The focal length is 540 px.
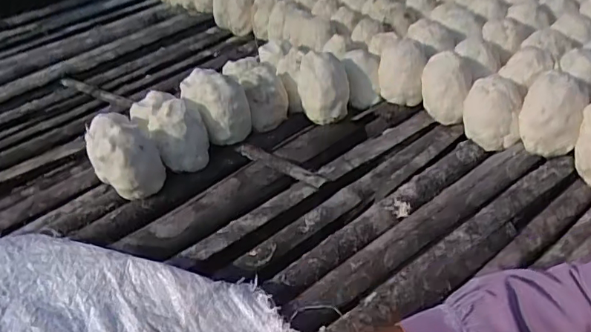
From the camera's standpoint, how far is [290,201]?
707mm

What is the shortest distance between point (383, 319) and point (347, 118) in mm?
374

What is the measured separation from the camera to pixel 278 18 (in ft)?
3.50

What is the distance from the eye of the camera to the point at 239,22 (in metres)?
1.16

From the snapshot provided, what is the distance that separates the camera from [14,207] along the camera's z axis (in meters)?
0.79

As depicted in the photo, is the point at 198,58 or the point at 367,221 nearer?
the point at 367,221

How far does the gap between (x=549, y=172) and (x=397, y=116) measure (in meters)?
0.24

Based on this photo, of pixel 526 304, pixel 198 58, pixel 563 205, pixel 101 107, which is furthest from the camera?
pixel 198 58

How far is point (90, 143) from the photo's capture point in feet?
2.55

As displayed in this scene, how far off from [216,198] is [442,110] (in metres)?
0.35

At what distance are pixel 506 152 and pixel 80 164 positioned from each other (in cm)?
64.7

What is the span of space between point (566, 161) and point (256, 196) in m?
0.42

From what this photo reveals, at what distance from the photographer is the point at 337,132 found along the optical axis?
83.5 cm

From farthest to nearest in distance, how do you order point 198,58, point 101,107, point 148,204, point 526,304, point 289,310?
point 198,58 > point 101,107 > point 148,204 > point 289,310 > point 526,304

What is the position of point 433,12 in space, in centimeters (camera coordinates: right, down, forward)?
(24.1, -26.9, 93.8)

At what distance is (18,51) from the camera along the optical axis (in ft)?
4.21

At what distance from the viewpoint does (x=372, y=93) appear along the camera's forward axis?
851 millimetres

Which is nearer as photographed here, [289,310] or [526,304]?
[526,304]

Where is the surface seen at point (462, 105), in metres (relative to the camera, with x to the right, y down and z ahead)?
(0.243, -0.088, 0.783)

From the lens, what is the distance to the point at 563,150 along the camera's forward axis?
697 millimetres

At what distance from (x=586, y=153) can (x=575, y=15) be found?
305 millimetres

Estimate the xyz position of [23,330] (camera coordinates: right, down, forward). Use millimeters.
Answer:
(-277, 168, 547)

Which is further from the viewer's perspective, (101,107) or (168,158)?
(101,107)
